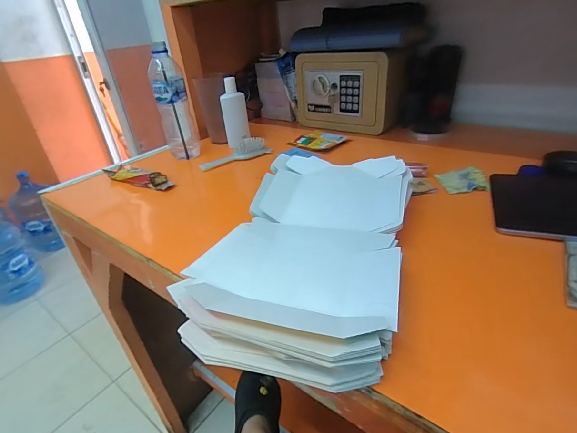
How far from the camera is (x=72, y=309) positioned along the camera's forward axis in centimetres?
149.7

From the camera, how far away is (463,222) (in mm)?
425

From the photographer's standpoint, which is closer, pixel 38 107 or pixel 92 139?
pixel 38 107

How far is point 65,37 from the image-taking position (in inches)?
70.43

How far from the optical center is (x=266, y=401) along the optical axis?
70.0cm

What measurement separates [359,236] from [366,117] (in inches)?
17.17

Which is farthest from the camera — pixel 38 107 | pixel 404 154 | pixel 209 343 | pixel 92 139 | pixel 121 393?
pixel 92 139

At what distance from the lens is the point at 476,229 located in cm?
40.9

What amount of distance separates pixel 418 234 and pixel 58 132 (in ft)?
7.08

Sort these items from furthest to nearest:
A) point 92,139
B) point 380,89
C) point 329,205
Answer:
point 92,139 → point 380,89 → point 329,205

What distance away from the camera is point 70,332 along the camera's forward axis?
4.608 feet

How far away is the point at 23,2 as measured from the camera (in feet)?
5.38

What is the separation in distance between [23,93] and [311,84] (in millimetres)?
1791

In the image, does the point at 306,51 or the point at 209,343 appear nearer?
the point at 209,343

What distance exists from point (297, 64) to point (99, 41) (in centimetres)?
143.4

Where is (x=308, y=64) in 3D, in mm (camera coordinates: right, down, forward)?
(45, -350, 751)

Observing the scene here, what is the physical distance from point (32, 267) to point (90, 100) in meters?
1.01

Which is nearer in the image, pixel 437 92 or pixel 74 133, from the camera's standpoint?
pixel 437 92

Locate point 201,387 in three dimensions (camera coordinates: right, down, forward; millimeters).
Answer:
(-289, 572, 1090)

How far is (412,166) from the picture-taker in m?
0.54

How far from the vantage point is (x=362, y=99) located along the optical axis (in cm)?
70.7

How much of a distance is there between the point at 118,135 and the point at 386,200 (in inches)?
85.19

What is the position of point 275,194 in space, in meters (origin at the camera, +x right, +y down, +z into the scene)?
(-0.017, -0.030, 0.448)
